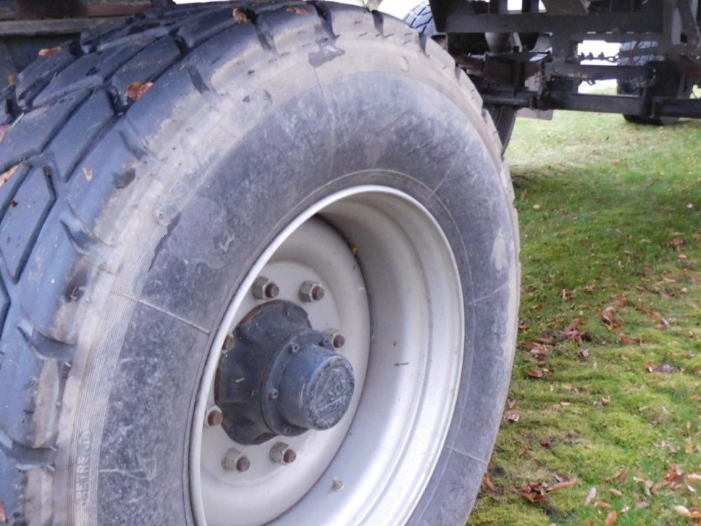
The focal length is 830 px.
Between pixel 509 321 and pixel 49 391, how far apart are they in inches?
48.8

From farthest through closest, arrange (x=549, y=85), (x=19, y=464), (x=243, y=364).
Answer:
1. (x=549, y=85)
2. (x=243, y=364)
3. (x=19, y=464)

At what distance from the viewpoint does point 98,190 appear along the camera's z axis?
1226 mm

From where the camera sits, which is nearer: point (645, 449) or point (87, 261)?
point (87, 261)

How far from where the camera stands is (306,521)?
1.90 meters

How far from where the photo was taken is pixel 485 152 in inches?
75.7

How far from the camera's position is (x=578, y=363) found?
3392mm

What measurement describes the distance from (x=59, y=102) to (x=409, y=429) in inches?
44.5

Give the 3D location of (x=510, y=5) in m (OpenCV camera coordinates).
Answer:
(1.08, -1.74, 5.75)

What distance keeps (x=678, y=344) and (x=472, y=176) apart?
205 centimetres

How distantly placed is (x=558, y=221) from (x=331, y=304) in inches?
143

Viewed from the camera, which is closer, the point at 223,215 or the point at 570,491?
the point at 223,215

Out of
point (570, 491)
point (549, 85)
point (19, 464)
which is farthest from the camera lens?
point (549, 85)

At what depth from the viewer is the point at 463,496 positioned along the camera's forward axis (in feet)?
6.74

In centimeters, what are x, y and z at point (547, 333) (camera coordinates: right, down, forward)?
(86, 31, 369)

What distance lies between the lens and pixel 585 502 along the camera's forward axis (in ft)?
8.23

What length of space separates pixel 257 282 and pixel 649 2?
10.6 ft

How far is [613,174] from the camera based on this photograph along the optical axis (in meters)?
6.53

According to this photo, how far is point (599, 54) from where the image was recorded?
4895 mm

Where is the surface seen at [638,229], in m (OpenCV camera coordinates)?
(1.73, -0.20, 5.10)

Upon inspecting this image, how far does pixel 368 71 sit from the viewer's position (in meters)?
1.59

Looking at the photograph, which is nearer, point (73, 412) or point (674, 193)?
point (73, 412)

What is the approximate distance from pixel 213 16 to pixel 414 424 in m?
1.06
